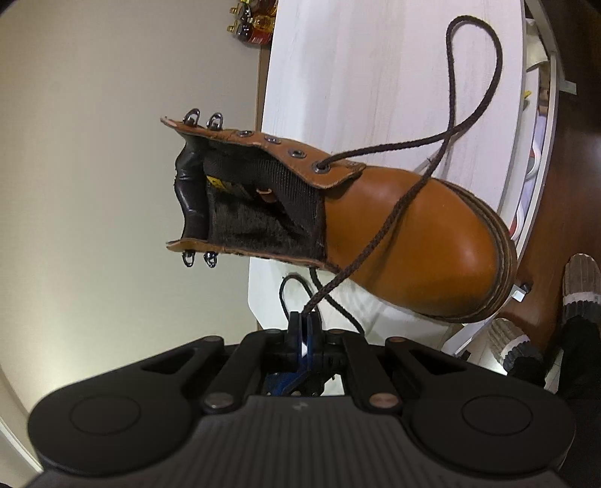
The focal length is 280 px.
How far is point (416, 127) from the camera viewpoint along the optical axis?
20.8cm

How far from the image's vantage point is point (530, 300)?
625 mm

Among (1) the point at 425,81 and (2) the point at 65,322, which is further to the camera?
(2) the point at 65,322

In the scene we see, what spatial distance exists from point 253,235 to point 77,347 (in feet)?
6.605

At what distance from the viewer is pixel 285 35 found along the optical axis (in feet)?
1.131

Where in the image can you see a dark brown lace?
[375,240]

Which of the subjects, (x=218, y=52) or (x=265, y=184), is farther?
(x=218, y=52)

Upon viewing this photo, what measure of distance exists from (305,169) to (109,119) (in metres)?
1.625

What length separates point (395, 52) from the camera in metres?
0.202

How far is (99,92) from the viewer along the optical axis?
1.061 meters

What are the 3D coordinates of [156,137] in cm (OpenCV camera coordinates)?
(-83.8, -68.9, 136.4)

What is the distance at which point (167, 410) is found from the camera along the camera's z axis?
2.03 inches

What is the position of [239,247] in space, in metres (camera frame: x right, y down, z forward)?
(-0.051, -0.007, 0.231)

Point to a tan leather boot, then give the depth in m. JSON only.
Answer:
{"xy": [431, 232], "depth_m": 0.156}

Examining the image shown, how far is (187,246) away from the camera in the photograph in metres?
0.216

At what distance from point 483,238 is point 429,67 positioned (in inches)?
6.07

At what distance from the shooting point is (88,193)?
4.032 ft

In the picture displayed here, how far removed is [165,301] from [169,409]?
1.900 meters

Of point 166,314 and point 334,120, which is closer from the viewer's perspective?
point 334,120
